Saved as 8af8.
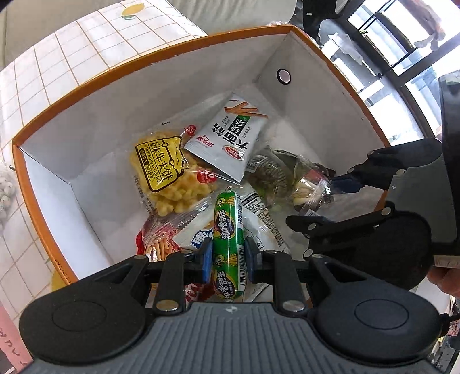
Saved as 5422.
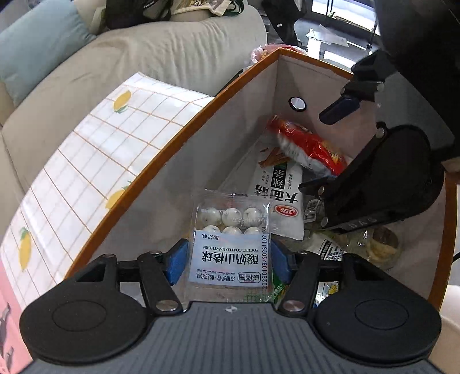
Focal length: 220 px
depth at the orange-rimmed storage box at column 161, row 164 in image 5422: 5.1 inches.
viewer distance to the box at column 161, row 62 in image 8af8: 5.1 inches.
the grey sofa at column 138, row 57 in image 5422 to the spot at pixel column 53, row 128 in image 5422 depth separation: 3.6 inches.
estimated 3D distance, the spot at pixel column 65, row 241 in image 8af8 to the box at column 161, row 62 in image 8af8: 5.5 inches.
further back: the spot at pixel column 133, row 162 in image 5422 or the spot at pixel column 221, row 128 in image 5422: The spot at pixel column 133, row 162 in image 5422.
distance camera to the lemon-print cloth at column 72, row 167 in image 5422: 11.1 inches.
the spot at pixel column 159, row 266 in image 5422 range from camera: 3.4 inches.
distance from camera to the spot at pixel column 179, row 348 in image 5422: 1.7 inches.
